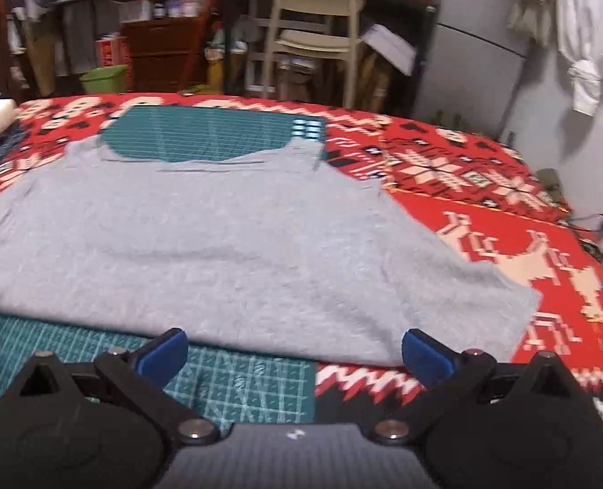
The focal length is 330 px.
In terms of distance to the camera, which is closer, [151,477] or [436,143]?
[151,477]

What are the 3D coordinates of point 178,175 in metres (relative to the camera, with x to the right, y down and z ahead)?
(-0.114, -0.065, 0.292)

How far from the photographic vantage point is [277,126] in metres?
0.41

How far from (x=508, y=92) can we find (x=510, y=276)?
1607 millimetres

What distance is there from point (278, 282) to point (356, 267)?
58mm

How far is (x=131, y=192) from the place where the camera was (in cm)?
27.0

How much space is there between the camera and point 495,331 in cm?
21.4

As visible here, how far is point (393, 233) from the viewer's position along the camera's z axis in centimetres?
26.5

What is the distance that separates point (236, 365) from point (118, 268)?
113 millimetres

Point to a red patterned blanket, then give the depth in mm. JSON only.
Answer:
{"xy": [487, 206], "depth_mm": 340}

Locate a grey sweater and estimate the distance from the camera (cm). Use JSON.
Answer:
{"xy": [217, 246], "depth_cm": 23.9}

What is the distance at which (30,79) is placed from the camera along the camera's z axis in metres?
1.56

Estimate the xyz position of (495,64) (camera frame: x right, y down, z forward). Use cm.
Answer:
(95.0, -87.8, 125.4)

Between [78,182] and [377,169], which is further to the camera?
[377,169]

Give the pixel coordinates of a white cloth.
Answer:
(600, 31)

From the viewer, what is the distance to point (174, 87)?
162.8 cm

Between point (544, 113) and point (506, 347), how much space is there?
5.139 ft

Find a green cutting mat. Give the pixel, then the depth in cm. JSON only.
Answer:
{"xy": [213, 134], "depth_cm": 38.3}

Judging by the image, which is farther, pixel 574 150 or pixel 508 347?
pixel 574 150

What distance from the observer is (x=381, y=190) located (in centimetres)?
30.4

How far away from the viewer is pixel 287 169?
0.31m
